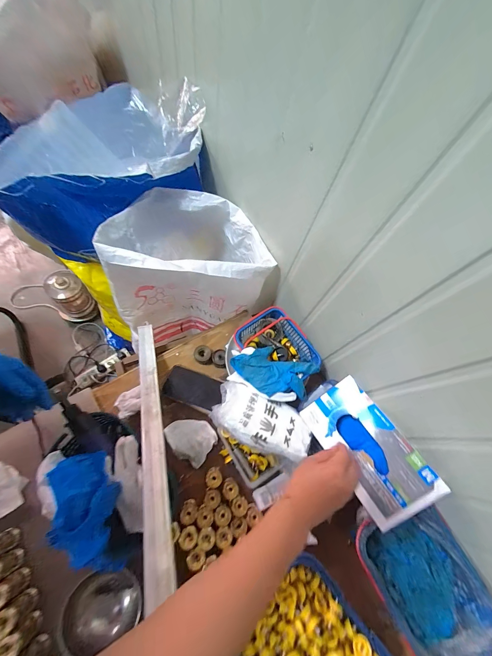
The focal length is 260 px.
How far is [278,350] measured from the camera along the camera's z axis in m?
0.581

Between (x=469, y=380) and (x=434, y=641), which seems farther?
(x=434, y=641)

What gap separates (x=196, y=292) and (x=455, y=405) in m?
0.564

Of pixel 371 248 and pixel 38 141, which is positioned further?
pixel 38 141

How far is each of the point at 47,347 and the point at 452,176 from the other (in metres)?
1.509

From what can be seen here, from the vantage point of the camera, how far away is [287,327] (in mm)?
605

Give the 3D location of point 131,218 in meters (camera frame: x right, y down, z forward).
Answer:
(-0.268, -0.255, 0.600)

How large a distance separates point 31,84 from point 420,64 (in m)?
1.110

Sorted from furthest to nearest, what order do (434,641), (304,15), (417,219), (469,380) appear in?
(434,641), (304,15), (469,380), (417,219)

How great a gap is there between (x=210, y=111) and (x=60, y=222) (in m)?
0.448

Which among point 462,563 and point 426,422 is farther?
point 462,563

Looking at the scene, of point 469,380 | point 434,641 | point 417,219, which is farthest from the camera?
point 434,641

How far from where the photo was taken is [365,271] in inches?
15.32

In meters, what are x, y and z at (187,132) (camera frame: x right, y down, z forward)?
(-0.135, -0.455, 0.597)

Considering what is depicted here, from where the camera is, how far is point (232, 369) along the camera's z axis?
0.561m

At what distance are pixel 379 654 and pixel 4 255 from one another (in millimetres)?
1765

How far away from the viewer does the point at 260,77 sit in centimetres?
49.9

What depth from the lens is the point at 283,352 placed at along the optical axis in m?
0.583

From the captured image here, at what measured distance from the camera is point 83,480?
406 mm

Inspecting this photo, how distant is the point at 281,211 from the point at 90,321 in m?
0.989

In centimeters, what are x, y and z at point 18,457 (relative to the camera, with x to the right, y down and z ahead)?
(-43.1, 24.5, 48.7)

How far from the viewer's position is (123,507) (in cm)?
43.2

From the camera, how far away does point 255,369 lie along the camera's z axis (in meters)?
0.514
